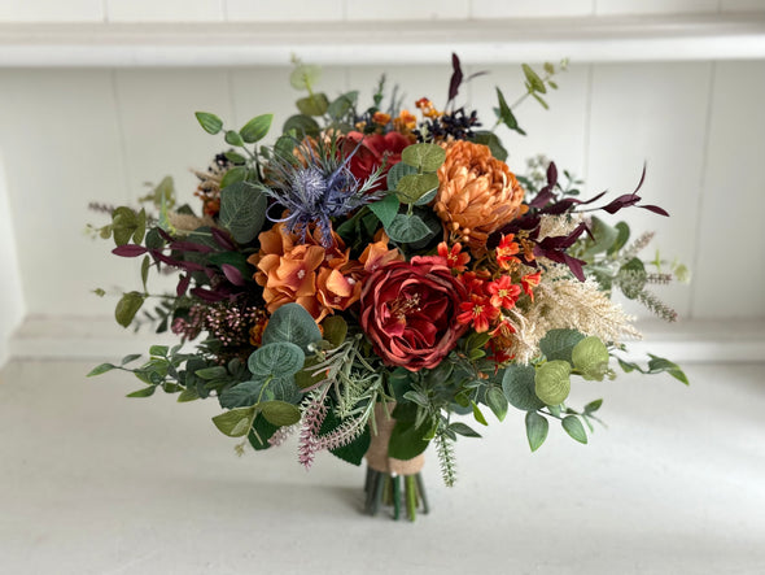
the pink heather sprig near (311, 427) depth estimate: 0.786 metres.
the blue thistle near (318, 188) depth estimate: 0.784 metres.
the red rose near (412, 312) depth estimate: 0.801 metres.
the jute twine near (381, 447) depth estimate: 0.946 metres.
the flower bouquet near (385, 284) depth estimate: 0.791 metres.
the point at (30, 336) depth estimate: 1.294 metres.
